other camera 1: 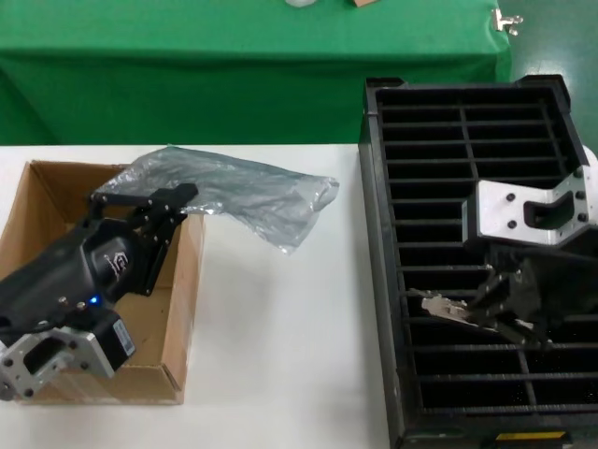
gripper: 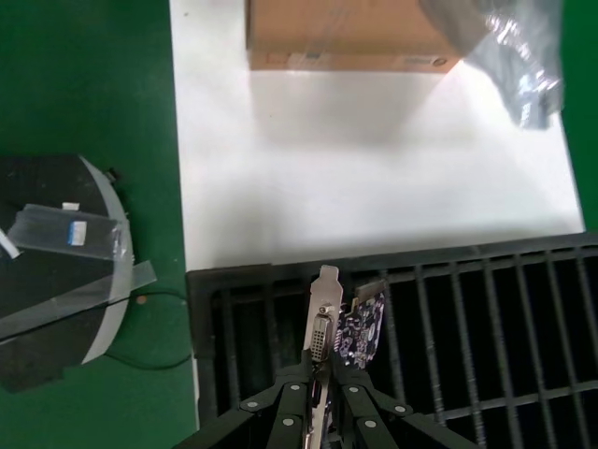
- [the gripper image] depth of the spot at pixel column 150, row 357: 1.094 m.
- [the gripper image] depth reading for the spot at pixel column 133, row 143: 1.183 m.
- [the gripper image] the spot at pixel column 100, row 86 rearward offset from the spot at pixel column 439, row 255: 0.838 m.
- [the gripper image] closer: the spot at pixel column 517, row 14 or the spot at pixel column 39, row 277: The spot at pixel column 517, row 14.
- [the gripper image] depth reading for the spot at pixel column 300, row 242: 0.486 m.
